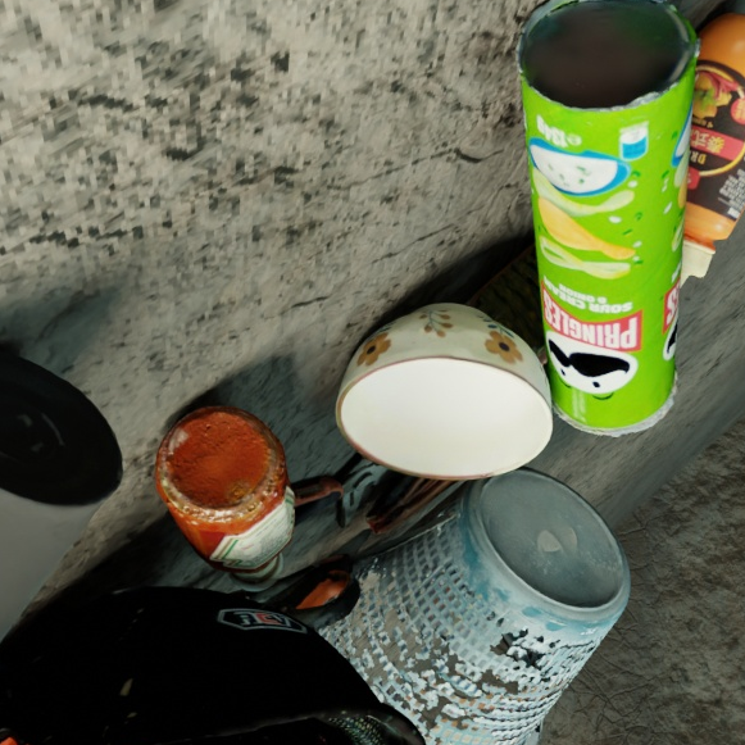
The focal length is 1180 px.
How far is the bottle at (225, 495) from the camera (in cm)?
60.6
